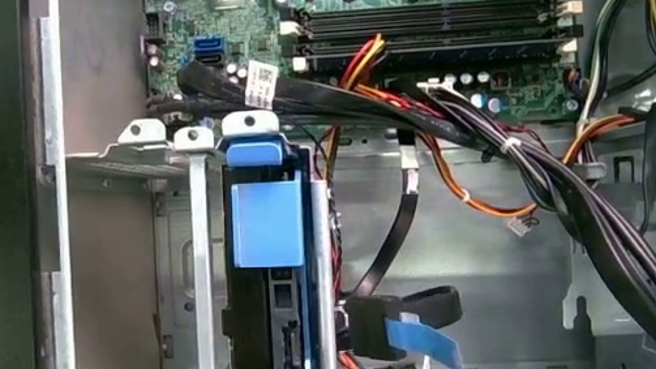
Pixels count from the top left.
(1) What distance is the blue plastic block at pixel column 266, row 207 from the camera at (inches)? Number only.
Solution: 6.2
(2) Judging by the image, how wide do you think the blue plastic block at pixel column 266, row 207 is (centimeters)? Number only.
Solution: 2.1
